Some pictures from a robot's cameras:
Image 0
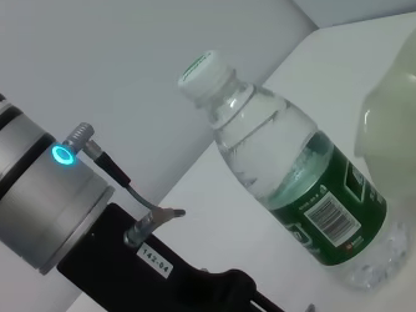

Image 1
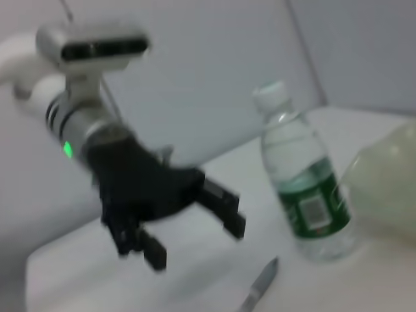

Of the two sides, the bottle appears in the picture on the right.
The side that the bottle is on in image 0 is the right.
